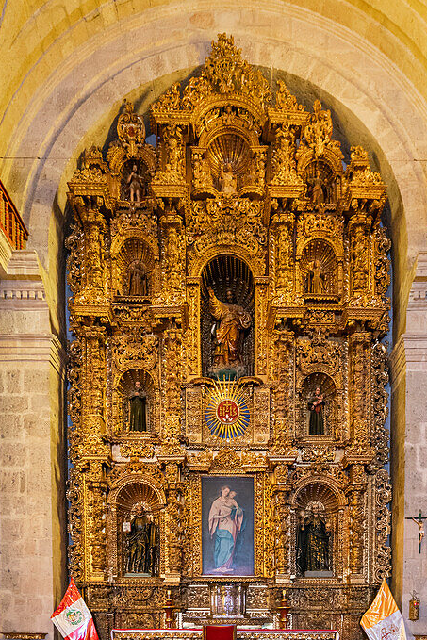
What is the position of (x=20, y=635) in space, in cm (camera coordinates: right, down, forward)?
(-297, 483, 1134)

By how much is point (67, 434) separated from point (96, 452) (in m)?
0.85

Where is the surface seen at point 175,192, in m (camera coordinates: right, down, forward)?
(-0.66, -2.23, 13.84)

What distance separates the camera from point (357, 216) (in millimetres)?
13752

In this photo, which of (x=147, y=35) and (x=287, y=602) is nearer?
(x=287, y=602)

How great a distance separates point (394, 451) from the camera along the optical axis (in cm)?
1320

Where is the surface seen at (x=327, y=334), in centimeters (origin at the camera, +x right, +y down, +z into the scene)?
(208, 27, 1392)

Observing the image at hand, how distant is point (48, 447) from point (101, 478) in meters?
1.19

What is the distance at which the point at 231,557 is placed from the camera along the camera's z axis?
13004 millimetres

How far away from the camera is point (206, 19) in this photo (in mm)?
14233

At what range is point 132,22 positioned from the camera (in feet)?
46.0

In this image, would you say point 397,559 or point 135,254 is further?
point 135,254

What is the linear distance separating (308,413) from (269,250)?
121 inches

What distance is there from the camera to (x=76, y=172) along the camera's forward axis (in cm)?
1389

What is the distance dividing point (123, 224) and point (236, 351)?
3115mm

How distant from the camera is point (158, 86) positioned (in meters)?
14.5

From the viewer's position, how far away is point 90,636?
11.8 m

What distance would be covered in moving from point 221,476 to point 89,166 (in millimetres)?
6033

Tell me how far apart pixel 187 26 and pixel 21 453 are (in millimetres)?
8047

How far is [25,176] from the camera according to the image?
44.1 ft
